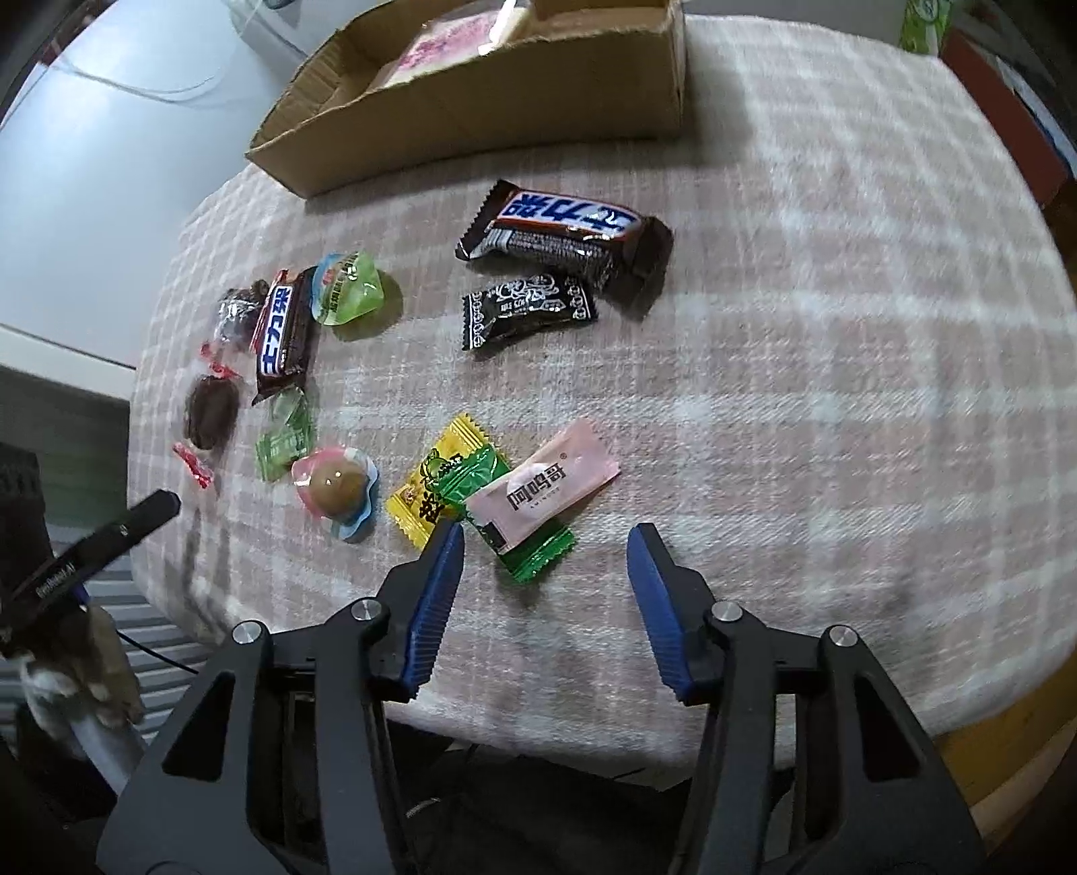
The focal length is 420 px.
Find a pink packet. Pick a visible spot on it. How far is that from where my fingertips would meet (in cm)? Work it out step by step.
Where the fingertips would meet: pixel (544, 539), depth ≈ 12.9 cm
Pink packet: pixel (570, 466), depth ≈ 13.5 cm
Forward = object depth - fingertip depth = 13.5 - 12.9 = 0.6 cm
Right of the fingertips ≈ 0.9 cm
Down from the fingertips ≈ -2.3 cm
Total distance = √(forward² + right² + down²) = √(0.6² + 0.9² + (-2.3)²) = 2.5 cm
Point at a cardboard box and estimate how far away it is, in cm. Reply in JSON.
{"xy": [573, 80], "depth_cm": 12.3}
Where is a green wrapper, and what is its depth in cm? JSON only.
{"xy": [484, 466], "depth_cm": 14.2}
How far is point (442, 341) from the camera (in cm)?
16.6
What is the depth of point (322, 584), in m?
0.166
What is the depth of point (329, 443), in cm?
17.6
